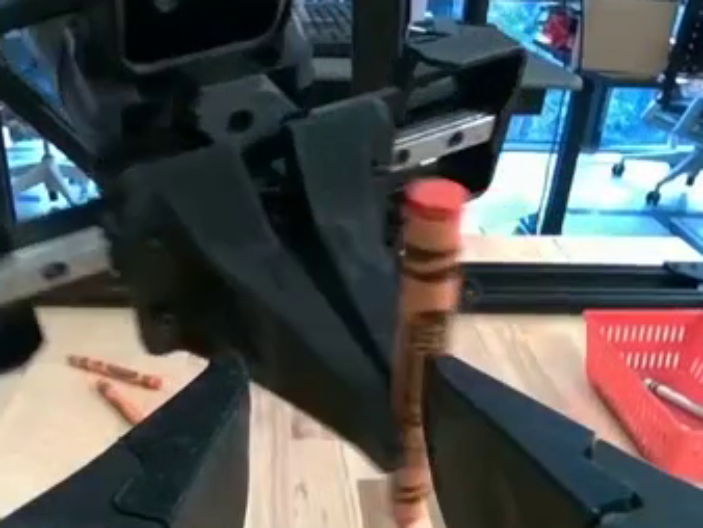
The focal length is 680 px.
Tell me the distance from the viewpoint to the orange crayon seen at (433, 196). In centimeters, please.
9.7 cm
Is the orange crayon seen at (433, 196) positioned to the left or right of the gripper in this frame?
right
